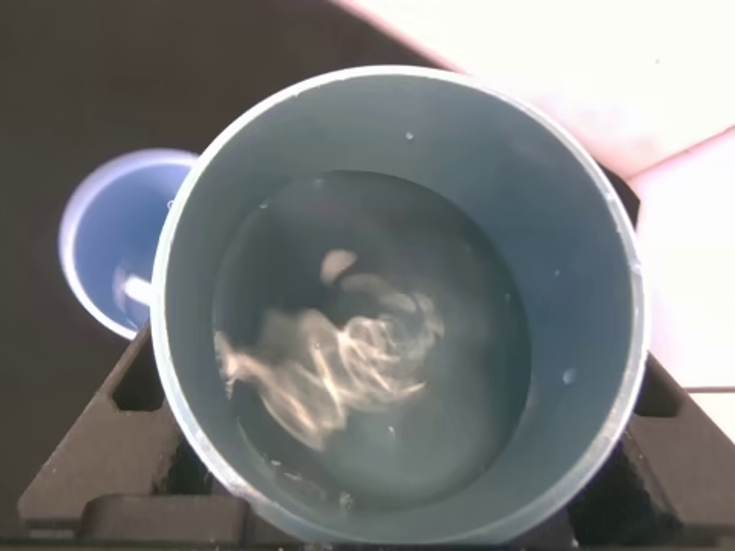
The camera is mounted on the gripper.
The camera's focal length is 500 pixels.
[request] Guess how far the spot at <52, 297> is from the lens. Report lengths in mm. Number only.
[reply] 262
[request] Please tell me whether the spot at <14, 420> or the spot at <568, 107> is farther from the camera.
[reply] spot at <568, 107>
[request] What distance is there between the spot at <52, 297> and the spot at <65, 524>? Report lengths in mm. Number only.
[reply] 242
